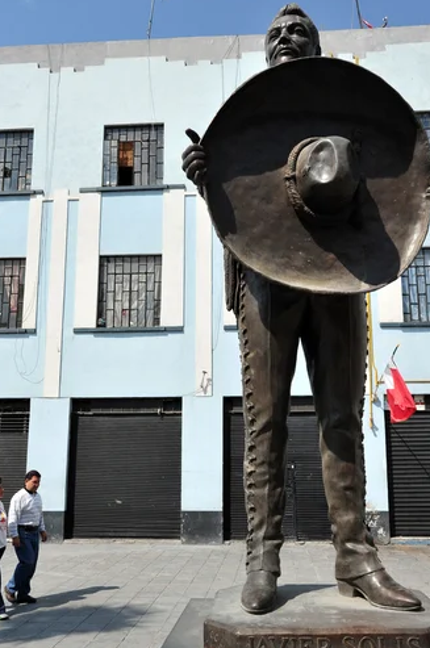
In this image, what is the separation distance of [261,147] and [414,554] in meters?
11.1

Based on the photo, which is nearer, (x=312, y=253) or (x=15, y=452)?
(x=312, y=253)

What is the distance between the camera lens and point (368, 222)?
2.88 metres

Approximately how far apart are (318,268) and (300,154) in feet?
1.69

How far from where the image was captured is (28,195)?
15.0 metres

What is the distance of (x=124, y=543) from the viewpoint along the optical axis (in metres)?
13.5

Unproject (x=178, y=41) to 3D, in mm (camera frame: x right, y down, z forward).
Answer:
(-877, -6740, 15454)

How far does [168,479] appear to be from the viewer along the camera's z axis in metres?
13.9

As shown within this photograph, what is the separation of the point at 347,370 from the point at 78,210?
1261 centimetres

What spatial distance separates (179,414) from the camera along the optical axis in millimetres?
14065

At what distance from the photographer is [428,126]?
583 inches

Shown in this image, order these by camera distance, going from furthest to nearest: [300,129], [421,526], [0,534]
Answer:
1. [421,526]
2. [0,534]
3. [300,129]

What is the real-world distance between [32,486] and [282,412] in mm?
6189

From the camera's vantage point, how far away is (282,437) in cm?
314

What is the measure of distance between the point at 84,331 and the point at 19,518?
643cm

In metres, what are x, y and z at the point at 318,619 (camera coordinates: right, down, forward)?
(0.40, 1.13, 2.52)

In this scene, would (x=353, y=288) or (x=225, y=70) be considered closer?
(x=353, y=288)

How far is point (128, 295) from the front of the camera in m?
14.5

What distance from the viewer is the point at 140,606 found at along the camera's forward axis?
7.52 m

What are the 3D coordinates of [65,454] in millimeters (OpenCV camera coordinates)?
(-3184, 2764, 13915)

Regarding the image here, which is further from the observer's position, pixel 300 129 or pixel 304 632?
pixel 300 129

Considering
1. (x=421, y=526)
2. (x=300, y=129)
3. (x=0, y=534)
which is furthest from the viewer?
(x=421, y=526)

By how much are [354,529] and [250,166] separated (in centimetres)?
169
